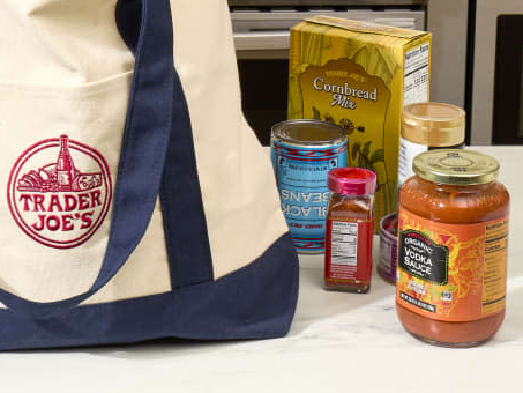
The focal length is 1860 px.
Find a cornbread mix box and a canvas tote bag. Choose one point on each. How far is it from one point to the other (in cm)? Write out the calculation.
Cornbread mix box: pixel (360, 88), depth ≈ 183.5 cm
Canvas tote bag: pixel (65, 169), depth ≈ 158.3 cm
Offset across the image ≈ 30.1 cm
Depth offset = 183.5 - 158.3 = 25.2 cm
Total distance = sqrt(offset across the image^2 + depth offset^2) = sqrt(30.1^2 + 25.2^2) = 39.3 cm
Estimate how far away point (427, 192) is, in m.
1.604
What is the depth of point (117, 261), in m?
1.573
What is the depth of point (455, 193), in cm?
159.3
